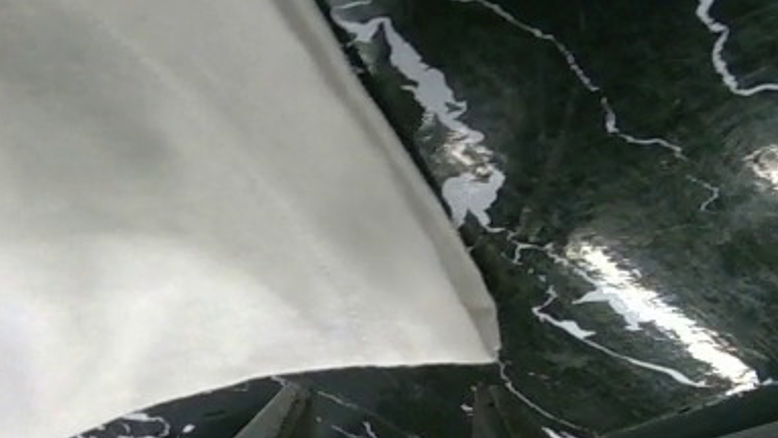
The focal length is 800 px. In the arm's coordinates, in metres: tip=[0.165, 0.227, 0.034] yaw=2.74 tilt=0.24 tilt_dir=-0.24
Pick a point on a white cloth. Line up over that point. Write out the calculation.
White cloth: pixel (76, 176)
Spot straight below the gripper: (419, 313)
Error right in the picture ~ -0.057 m
Error up in the picture ~ 0.037 m
Picture right, in the arm's axes = (cos(yaw), sin(yaw)) = (cos(2.74), sin(2.74)) = (-0.920, 0.391)
Picture up, in the arm's axes = (-sin(yaw), cos(yaw)) = (-0.391, -0.920)
Move = error right * picture right + error up * picture up = -0.057 * (-0.920, 0.391) + 0.037 * (-0.391, -0.920) = (0.038, -0.056) m
Goal = tip + move = (0.165, 0.227) + (0.038, -0.056) = (0.203, 0.171) m
Distance to move = sqrt(0.038**2 + (-0.056)**2) = 0.068 m
Lined up before the move (within 0.02 m)? 0.068 >= 0.02, so no
